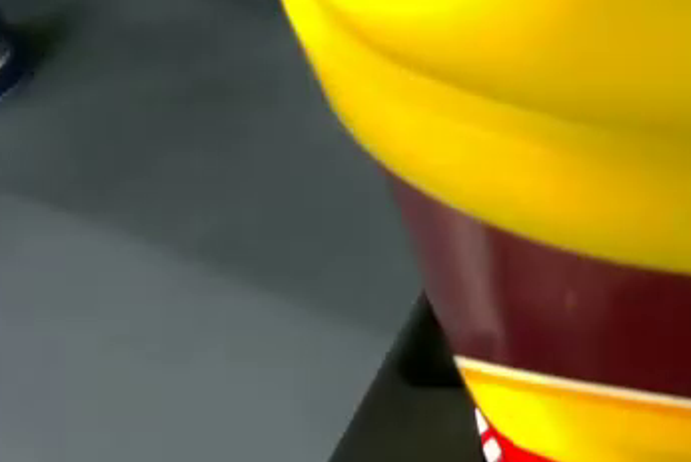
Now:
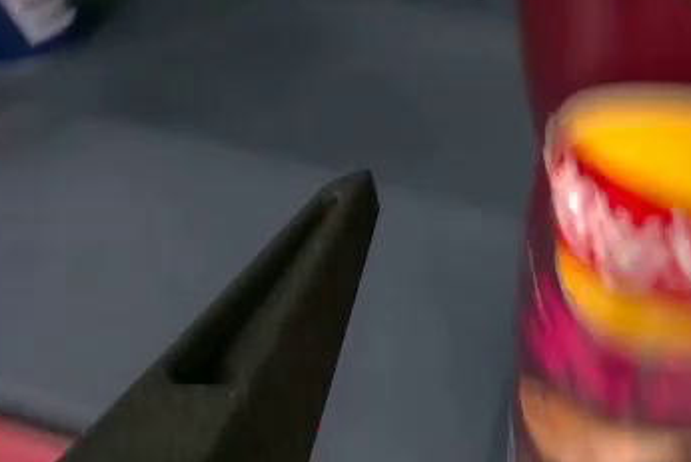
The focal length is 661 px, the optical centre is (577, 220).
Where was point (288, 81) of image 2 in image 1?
[236, 149]
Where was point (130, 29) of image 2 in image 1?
[73, 71]
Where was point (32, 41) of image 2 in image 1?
out of view
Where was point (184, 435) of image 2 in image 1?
on the gripper
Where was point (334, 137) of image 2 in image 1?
[275, 232]
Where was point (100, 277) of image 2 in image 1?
out of view
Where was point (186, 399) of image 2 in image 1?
on the gripper
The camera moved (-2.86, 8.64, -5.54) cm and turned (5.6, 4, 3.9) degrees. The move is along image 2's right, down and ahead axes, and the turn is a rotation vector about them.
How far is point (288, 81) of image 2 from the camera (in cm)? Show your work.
In image 1: (236, 149)
Lens distortion: small
Corrected for the turn = (236, 149) rotated by (-5.6, -4, -3.9) degrees = (175, 238)
Parallax in y = 238 − 81 = 157 px
Pixels from centre = 238 − 220 = 18 px
Depth = (focal length × move down − pixels from centre × move ahead) / parallax = (661 × 8.64 − 18 × (-5.54)) / 157 = (5711.04 − (-99.72)) / 157 = 5810.76 / 157 = 37.0 cm
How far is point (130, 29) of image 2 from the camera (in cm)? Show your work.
In image 1: (73, 71)
Lens distortion: small
Corrected for the turn = (73, 71) rotated by (-5.6, -4, -3.9) degrees = (-3, 168)
Parallax in y = 168 − 29 = 139 px
Pixels from centre = 168 − 220 = -52 px
Depth = (focal length × move down − pixels from centre × move ahead) / parallax = (661 × 8.64 − (-52) × (-5.54)) / 139 = (5711.04 − 288.08) / 139 = 5422.96 / 139 = 39.0 cm
